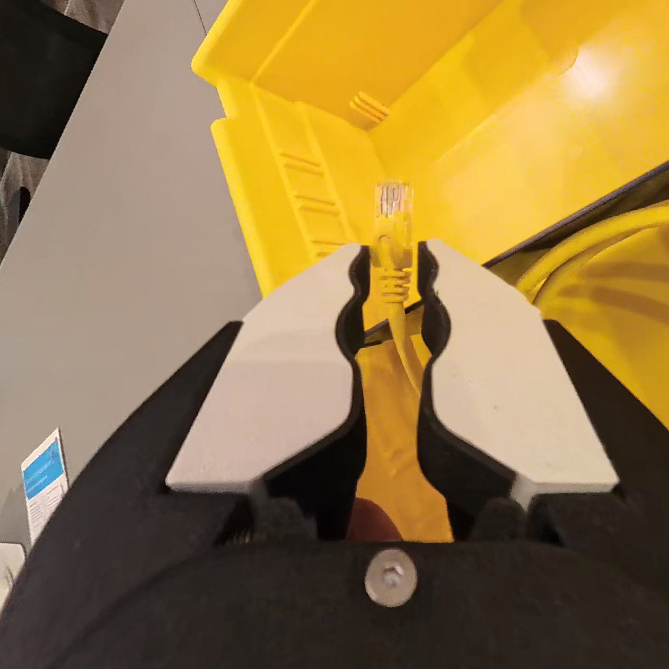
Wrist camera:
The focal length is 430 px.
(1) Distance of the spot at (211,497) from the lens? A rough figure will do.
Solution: 3in.
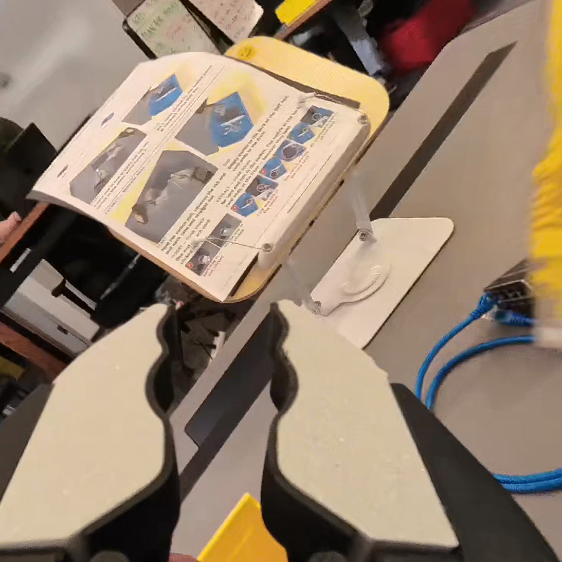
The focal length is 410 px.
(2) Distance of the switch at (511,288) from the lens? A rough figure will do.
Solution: 15in.
